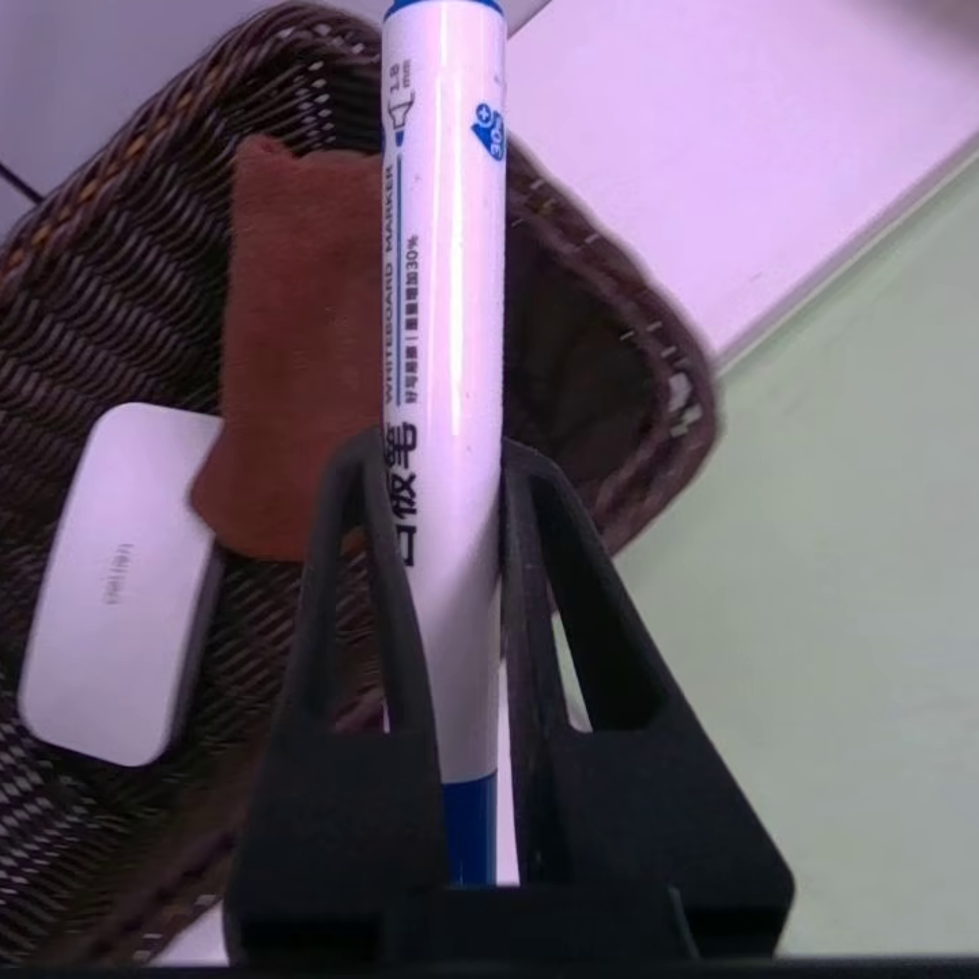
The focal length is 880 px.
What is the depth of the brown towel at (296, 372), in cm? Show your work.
Actual size ≈ 13.0 cm
Opposite edges: (273, 559), (325, 152)
Size in the image = √((325 - 273)² + (559 - 152)²) = 410 px
Distance = focal length × actual size / size in the image = 880 × 13.0 / 410 = 27.9 cm
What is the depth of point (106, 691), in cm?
31.3
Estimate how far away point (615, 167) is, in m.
0.354
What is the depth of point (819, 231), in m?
0.327
